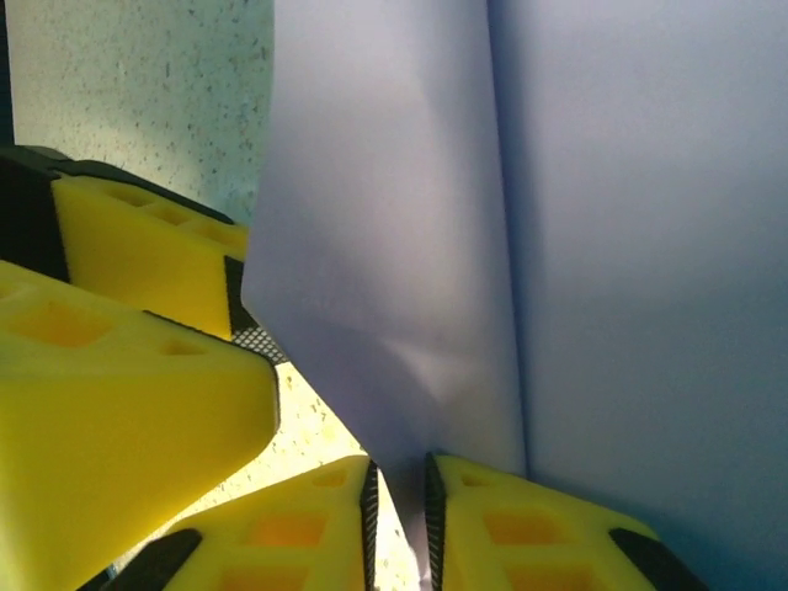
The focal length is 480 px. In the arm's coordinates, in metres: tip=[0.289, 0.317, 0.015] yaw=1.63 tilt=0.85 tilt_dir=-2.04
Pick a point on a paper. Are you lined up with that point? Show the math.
Paper: pixel (376, 280)
Going straight down, the gripper lands at: (403, 479)
Offset right in the picture ≈ 0.001 m
Offset up in the picture ≈ 0.039 m
Picture right, in the arm's axes = (cos(yaw), sin(yaw)) = (cos(1.63), sin(1.63)) = (-0.059, 0.998)
Picture up, in the arm's axes = (-sin(yaw), cos(yaw)) = (-0.998, -0.059)
Move = offset right × picture right + offset up × picture up = 0.001 × (-0.059, 0.998) + 0.039 × (-0.998, -0.059) = (-0.039, -0.001) m
Goal = tip + move = (0.289, 0.317) + (-0.039, -0.001) = (0.250, 0.316) m
Distance to move = √((-0.039)² + (-0.001)²) = 0.039 m
Lined up (within 0.02 m)? 0.039 ≥ 0.02, so no
